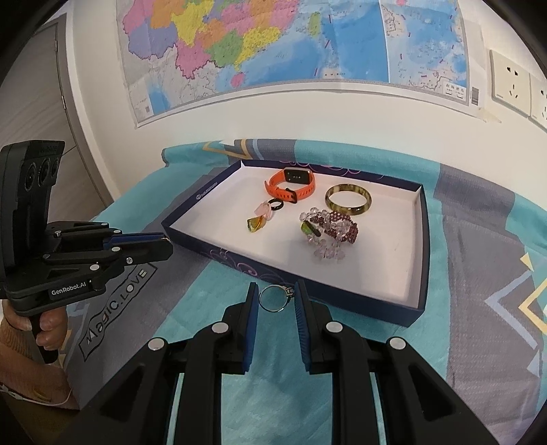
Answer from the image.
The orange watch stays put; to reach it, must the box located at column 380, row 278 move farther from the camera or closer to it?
farther
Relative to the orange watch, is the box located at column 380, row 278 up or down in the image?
down
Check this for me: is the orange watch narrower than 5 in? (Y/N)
Y
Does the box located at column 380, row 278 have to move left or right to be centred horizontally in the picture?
left
